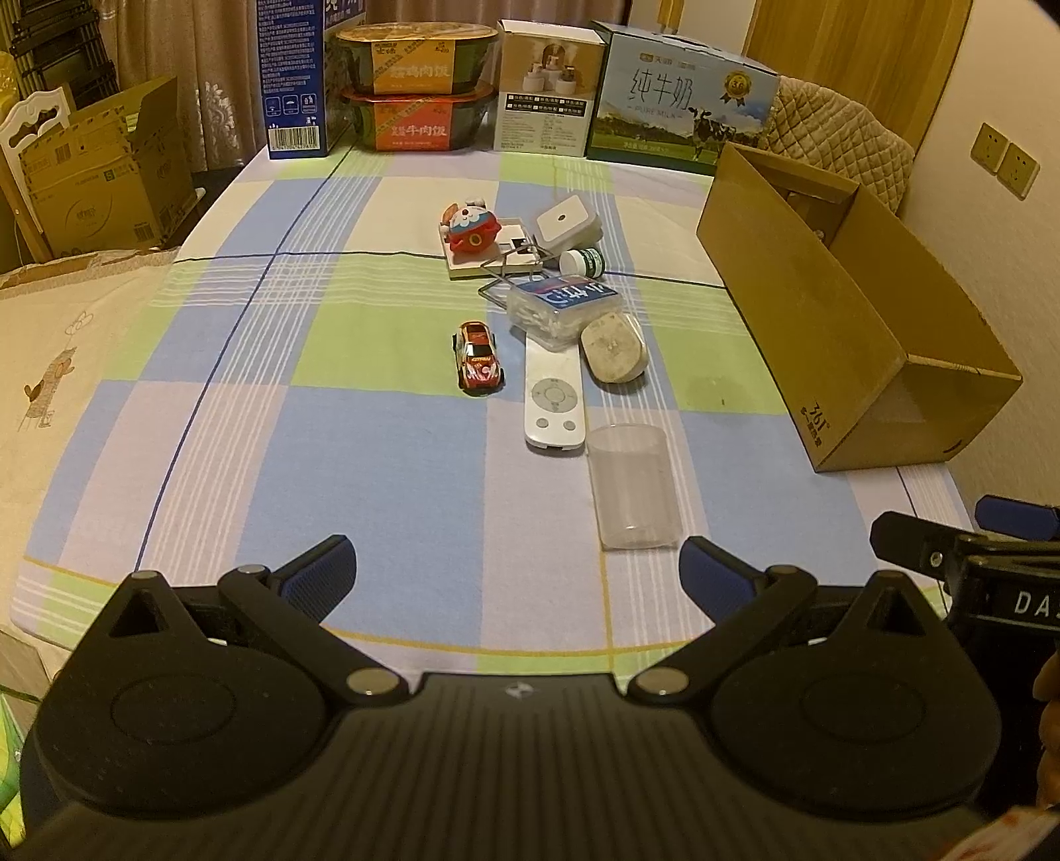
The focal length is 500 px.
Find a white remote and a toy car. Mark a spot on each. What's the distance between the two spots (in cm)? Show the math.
White remote: at (554, 414), depth ≈ 32.8 cm
Toy car: at (480, 371), depth ≈ 34.4 cm
Gap in the image plane ≈ 5.8 cm
Depth gap = 34.4 - 32.8 = 1.6 cm
Total distance = √(gap in the image plane² + depth gap²) = √(5.8² + 1.6²) = 6.0 cm
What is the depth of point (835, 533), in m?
0.31
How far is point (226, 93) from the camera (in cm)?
119.1
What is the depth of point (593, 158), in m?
0.63
